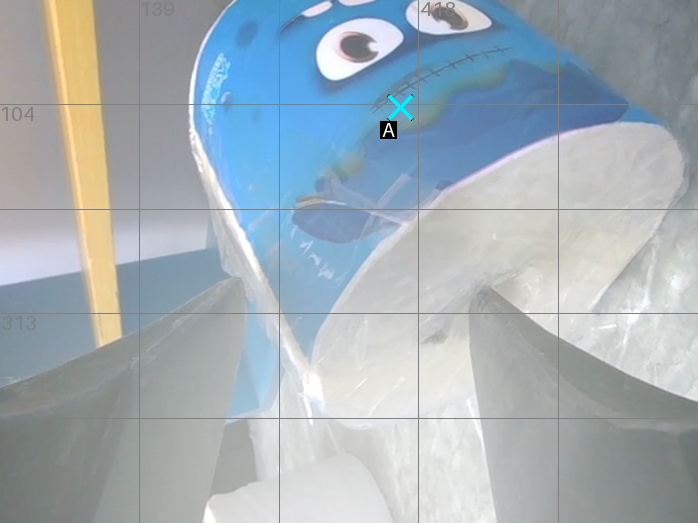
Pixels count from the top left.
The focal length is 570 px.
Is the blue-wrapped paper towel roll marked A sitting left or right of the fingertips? Right, as far as I can tell.
